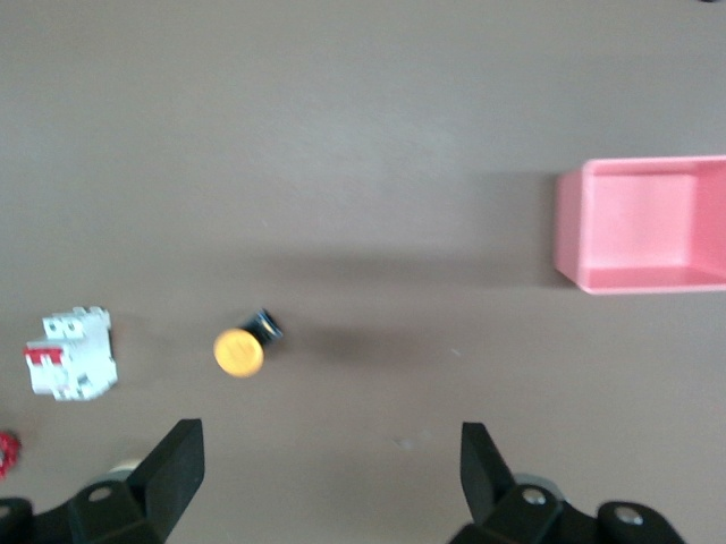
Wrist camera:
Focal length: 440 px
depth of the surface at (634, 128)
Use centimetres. about 41.2 cm
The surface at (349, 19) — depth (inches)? about 15.6 in
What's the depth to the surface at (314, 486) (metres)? about 0.472 m
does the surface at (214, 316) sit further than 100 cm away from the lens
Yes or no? no
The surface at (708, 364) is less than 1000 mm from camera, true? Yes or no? yes
